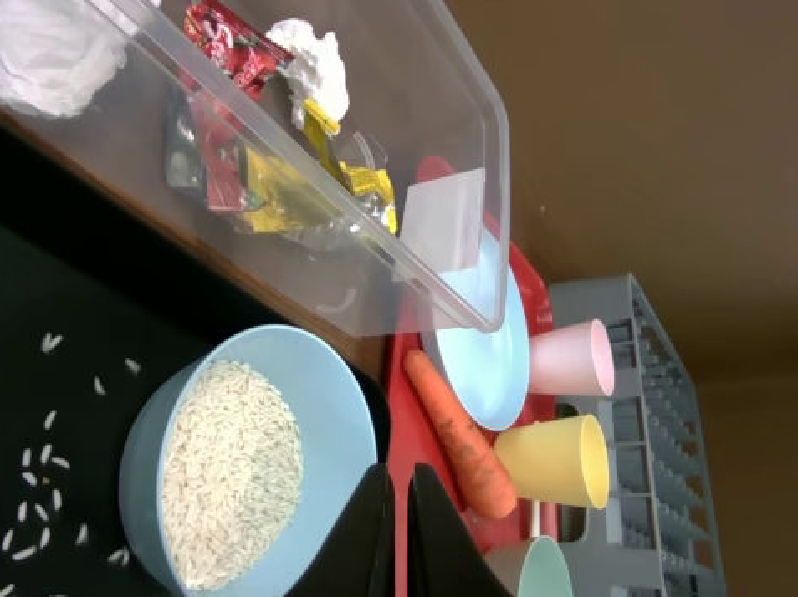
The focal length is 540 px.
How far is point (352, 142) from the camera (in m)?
0.390
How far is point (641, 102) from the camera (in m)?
0.606
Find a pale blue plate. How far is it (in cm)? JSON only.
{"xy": [480, 360], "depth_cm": 48.9}
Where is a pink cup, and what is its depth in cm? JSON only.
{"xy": [574, 372], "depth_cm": 51.3}
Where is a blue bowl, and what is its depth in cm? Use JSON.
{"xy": [295, 360], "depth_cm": 25.8}
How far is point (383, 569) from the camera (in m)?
0.066
